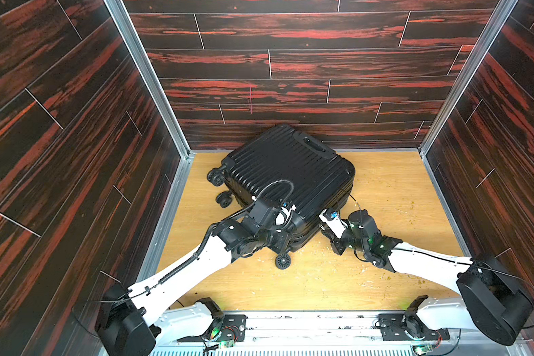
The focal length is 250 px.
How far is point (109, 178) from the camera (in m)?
0.761
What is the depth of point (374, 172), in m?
1.147
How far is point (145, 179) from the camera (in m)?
0.942
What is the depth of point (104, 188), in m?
0.739
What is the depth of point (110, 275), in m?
0.761
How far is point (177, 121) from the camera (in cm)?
112.3
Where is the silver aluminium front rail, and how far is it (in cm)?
(270, 333), 74.6 cm
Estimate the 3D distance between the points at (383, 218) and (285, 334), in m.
0.546
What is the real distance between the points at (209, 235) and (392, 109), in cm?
91.4
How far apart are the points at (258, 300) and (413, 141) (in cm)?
100.1
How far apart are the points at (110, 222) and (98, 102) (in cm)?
35.5
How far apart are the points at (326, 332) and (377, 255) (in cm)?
31.4
